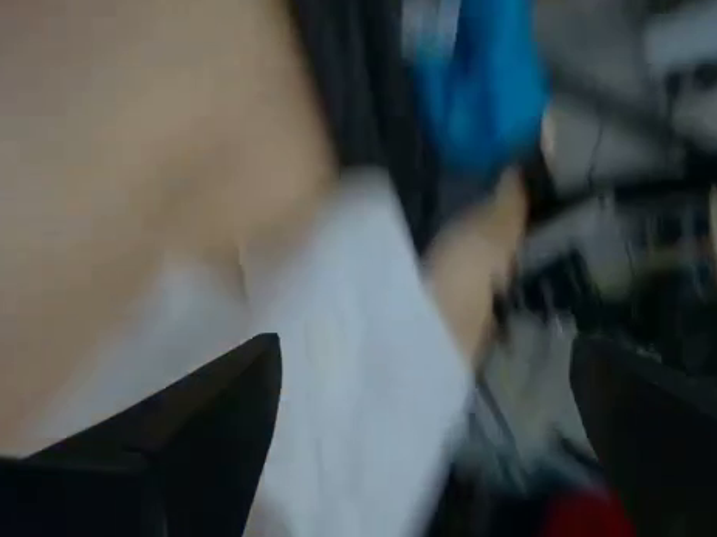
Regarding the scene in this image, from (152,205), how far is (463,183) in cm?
25.0

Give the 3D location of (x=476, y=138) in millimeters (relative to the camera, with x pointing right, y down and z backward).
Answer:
(94, -104, -395)

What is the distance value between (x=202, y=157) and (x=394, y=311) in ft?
0.533

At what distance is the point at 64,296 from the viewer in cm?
23.4

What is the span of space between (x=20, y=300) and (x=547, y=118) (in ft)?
2.090

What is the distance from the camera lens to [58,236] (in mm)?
234

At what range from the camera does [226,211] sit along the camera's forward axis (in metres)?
0.304

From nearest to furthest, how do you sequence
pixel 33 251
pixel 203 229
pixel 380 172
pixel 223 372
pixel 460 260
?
pixel 223 372, pixel 33 251, pixel 203 229, pixel 380 172, pixel 460 260

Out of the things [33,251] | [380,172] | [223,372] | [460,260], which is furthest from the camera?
[460,260]

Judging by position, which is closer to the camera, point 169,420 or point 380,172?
point 169,420

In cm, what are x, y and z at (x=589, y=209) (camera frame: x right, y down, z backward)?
(29.9, -7.6, -62.9)

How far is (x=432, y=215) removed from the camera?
40.9 cm

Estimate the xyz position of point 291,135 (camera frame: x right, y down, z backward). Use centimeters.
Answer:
(-4.5, -9.1, -34.8)

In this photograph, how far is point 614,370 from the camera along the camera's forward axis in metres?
0.087

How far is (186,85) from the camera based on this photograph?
28.9 cm

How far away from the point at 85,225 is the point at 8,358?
0.066 m

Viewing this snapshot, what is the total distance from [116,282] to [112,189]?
0.046 metres

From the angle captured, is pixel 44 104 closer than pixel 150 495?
No

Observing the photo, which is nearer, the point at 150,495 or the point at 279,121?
the point at 150,495

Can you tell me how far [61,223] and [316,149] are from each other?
0.592 feet

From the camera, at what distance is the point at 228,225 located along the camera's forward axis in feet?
0.999

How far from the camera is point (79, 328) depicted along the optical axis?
0.238 m

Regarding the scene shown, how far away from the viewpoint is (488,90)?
0.377 metres
